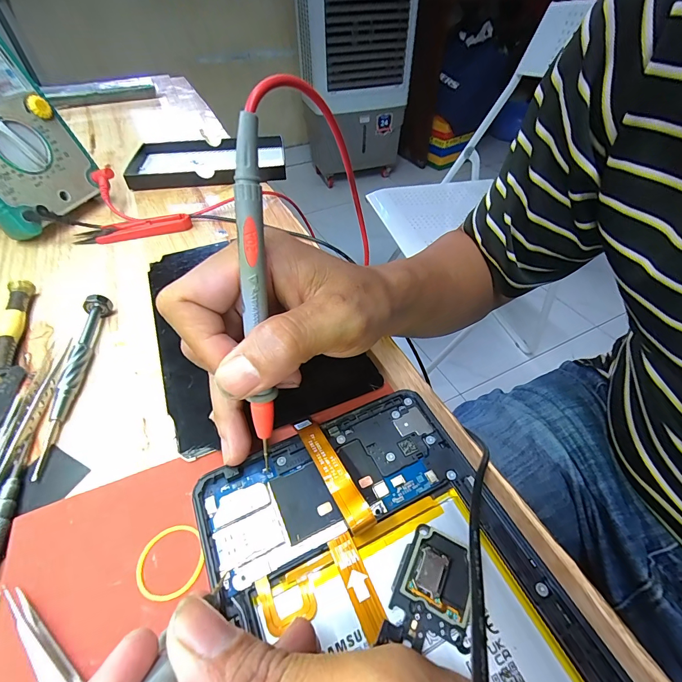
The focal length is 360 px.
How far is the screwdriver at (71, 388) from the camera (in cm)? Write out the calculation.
Edges: (99, 294), (37, 481)
True size parallel to the image plane ≈ 12.0 cm
Apparent size = √((99 - 37)² + (481 - 294)²) = 197 px
Distance = focal length × true size / apparent size = 360 × 12.0 / 197 = 21.9 cm
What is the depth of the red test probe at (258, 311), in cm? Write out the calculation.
Edges: (242, 110), (267, 470)
True size parallel to the image plane ≈ 14.5 cm
Apparent size = √((267 - 242)² + (470 - 110)²) = 361 px
Distance = focal length × true size / apparent size = 360 × 14.5 / 361 = 14.5 cm
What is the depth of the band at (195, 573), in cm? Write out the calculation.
Edges: (169, 527), (169, 601)
True size parallel to the image plane ≈ 3.1 cm
Apparent size = 601 - 527 = 74 px
Distance = focal length × true size / apparent size = 360 × 3.1 / 74 = 15.1 cm
